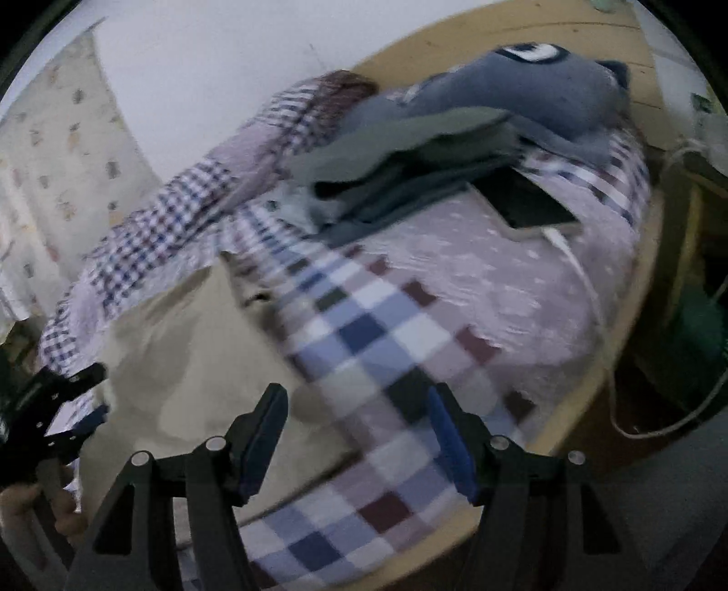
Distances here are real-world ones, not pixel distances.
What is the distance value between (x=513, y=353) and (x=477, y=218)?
0.456ft

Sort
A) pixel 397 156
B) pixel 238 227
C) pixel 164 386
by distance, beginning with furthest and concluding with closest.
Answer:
1. pixel 238 227
2. pixel 397 156
3. pixel 164 386

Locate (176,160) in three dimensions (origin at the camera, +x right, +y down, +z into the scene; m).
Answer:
(-0.886, -0.753, 0.989)

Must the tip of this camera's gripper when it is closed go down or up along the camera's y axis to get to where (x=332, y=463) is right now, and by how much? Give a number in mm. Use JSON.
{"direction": "down", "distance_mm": 36}

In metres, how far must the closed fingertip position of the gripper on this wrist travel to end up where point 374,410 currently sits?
0.014

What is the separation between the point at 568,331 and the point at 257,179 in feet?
3.146

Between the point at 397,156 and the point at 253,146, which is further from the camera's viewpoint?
the point at 253,146

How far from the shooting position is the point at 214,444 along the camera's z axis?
7.0 cm

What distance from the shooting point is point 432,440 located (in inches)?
4.70

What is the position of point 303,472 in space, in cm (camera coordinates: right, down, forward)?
(-2.8, 7.9, 12.4)

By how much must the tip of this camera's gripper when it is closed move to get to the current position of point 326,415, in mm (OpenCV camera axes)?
(-17, 14, 7)

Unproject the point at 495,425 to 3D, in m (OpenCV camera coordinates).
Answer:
(0.068, 0.055, 0.121)

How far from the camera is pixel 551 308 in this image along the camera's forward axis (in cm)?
14.5

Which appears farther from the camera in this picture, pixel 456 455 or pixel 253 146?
pixel 253 146

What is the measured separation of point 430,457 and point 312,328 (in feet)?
0.376

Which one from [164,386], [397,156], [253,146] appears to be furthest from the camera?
[253,146]

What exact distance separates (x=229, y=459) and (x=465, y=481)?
0.230 ft

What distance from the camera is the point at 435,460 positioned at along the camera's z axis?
0.376ft

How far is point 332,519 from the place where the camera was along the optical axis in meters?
0.111

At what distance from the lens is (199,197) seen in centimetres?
73.7

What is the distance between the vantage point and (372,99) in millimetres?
756

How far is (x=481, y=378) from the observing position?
13.3 centimetres

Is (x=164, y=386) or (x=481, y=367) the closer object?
(x=481, y=367)

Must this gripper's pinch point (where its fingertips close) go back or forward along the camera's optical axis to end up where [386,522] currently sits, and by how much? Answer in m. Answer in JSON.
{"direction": "back", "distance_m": 0.025}

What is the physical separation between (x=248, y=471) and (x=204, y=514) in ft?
0.078

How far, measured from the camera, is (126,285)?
2.336ft
